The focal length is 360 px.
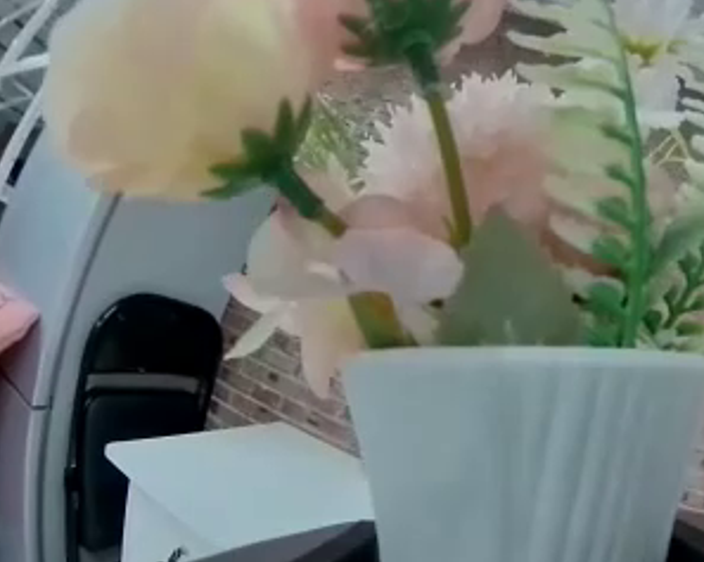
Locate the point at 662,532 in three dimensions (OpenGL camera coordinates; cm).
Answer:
(6.2, -5.5, -4.5)

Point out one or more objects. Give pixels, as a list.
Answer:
- white ribbed vase [534,539]

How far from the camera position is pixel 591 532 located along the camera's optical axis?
0.04 metres

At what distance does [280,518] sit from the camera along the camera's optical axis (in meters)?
0.59

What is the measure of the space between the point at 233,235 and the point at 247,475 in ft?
2.25

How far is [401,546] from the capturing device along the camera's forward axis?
6.9 centimetres

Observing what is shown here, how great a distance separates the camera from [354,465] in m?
0.94

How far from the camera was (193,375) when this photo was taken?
1076mm

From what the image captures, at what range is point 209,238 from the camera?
3.497 feet

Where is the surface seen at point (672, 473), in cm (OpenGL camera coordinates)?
(6.2, -3.9, -4.6)

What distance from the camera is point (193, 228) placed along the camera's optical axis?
3.286ft

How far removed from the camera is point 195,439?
0.80m

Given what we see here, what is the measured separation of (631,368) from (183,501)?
69.1cm
